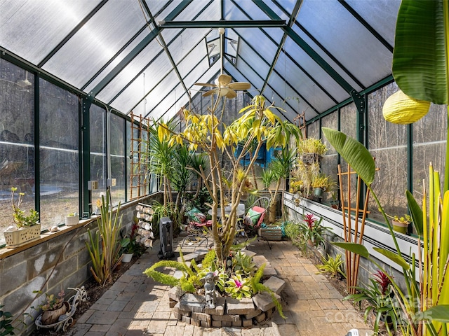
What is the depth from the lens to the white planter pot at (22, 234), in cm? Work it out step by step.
Opposite edges: (4, 238), (40, 232)
Actual size across the view: about 32.2 cm
Size in the image = sqrt((40 - 4)^2 + (238 - 232)^2) = 36 px
Focal length: about 250 px
Distance = focal length * actual size / size in the image = 250 * 32.2 / 36 = 223.6 cm
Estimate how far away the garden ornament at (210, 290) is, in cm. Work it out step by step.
Opposite edges: (209, 271), (211, 308)
Actual size across the view: about 37.0 cm
Size in the image = sqrt((211 - 209)^2 + (308 - 271)^2) = 37 px
Distance = focal length * actual size / size in the image = 250 * 37.0 / 37 = 250.0 cm
